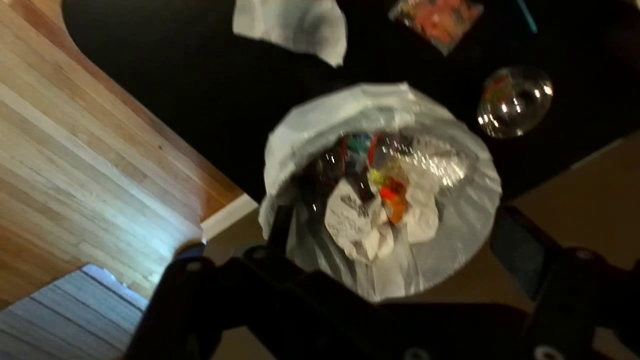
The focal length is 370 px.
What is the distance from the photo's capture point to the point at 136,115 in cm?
138.8

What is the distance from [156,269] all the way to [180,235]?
27.1 centimetres

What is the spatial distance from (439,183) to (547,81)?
31.1 cm

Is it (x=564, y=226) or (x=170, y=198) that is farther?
(x=170, y=198)

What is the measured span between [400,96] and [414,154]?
3.05 inches

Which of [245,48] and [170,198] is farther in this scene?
[170,198]

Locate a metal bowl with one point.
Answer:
[515,102]

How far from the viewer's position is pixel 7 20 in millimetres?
1168

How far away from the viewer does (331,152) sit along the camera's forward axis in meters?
0.478

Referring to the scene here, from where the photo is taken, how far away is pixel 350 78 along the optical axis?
0.605 m

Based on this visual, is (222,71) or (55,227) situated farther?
(55,227)

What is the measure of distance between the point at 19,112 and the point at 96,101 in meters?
0.282

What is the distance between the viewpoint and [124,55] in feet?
1.811

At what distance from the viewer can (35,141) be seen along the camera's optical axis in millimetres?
1411

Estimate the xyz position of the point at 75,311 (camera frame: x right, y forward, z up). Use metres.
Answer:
(-1.336, 1.985, -0.705)

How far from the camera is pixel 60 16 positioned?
1.174 m

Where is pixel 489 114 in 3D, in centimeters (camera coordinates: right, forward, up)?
(28.0, 62.0, 11.3)

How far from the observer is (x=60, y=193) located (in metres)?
1.555
